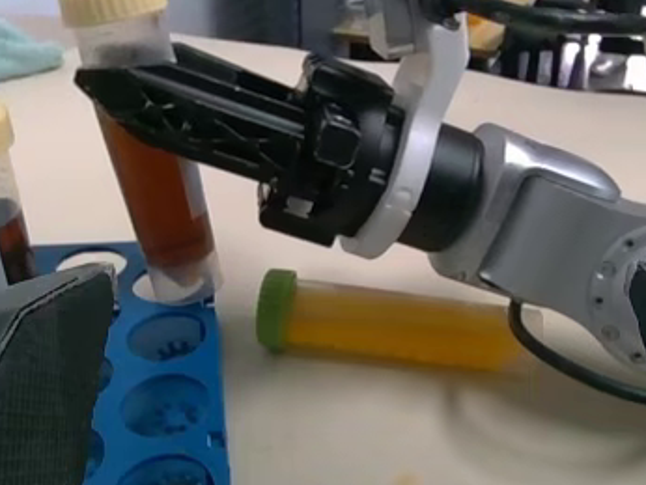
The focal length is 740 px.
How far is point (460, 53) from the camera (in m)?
0.233
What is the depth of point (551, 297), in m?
0.263
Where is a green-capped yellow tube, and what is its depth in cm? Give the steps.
Location: (394, 325)
Endpoints: (256, 308), (518, 345)
Apparent size = sqrt((518 - 256)^2 + (345 - 308)^2) = 265 px
Physical size: about 10.9 cm
Depth = focal length * physical size / apparent size = 740 * 10.9 / 265 = 30.4 cm
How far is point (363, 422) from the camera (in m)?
0.281
